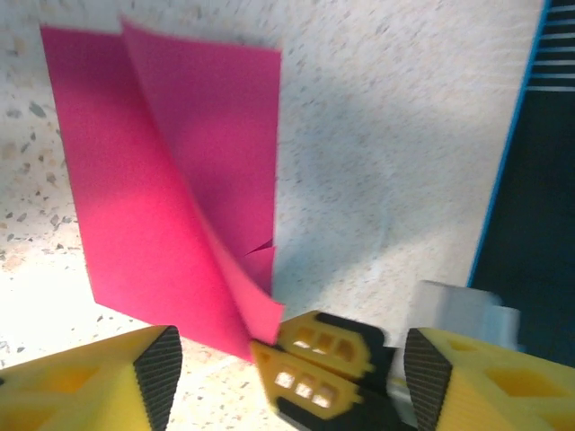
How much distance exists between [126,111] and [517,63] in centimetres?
51.2

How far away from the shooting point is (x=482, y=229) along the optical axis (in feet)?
1.82

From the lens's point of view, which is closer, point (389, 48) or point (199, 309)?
point (199, 309)

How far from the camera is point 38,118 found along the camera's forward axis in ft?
0.35

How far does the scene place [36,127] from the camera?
10.8cm

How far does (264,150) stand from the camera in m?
0.18

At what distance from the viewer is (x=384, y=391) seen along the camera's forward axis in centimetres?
15.6

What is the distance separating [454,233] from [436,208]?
0.10 metres

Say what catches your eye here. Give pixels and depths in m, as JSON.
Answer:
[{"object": "paper", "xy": [144, 180], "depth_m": 0.134}]

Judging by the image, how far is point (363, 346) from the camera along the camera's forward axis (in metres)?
0.17

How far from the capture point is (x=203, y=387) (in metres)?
0.19

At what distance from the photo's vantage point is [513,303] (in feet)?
1.96

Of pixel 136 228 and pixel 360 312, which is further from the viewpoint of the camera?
pixel 360 312

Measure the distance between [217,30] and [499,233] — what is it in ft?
2.02

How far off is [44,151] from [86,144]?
12 mm

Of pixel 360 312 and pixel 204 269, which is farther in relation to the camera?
pixel 360 312

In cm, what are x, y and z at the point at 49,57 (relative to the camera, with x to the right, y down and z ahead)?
(-7.2, -4.8, 10.5)

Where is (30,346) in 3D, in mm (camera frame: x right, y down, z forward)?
(-92, 47, 123)
